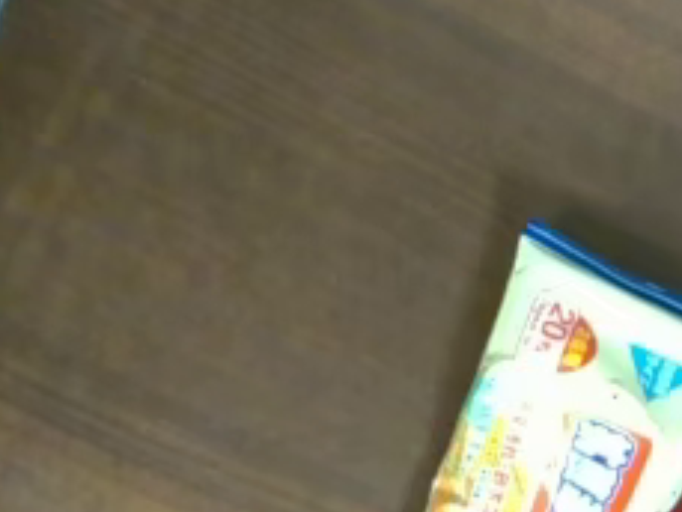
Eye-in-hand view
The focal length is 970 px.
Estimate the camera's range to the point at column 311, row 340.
approximately 0.462 m

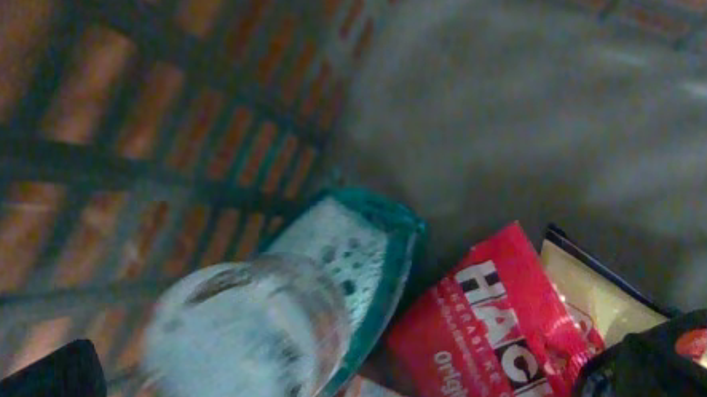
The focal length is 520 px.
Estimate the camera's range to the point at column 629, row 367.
approximately 0.090 m

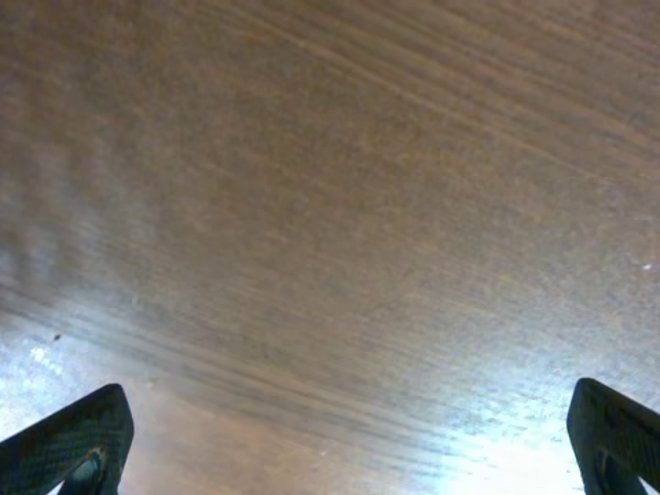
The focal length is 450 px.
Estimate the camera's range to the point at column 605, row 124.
approximately 0.170 m

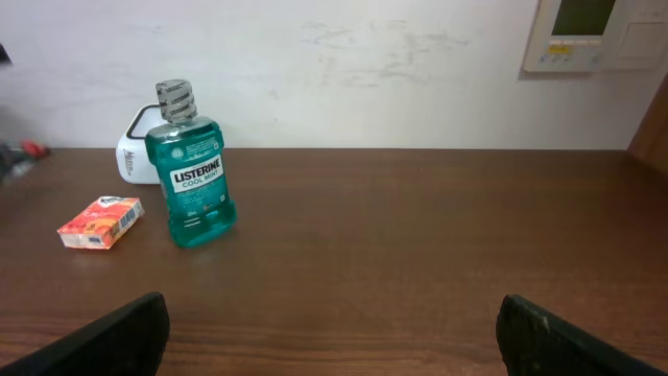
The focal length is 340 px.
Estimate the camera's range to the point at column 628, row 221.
approximately 0.444 m

